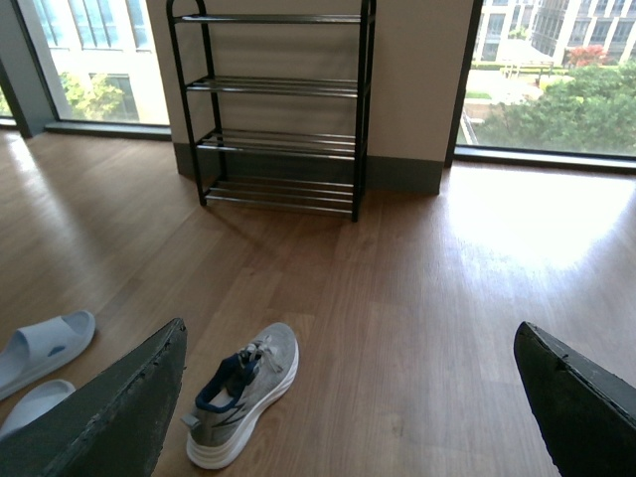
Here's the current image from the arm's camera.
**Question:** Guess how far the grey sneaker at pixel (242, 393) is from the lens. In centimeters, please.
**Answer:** Approximately 60.1cm

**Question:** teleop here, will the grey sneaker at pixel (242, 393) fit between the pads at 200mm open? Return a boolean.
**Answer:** True

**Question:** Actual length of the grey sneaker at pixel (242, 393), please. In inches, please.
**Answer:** Approximately 10.0in

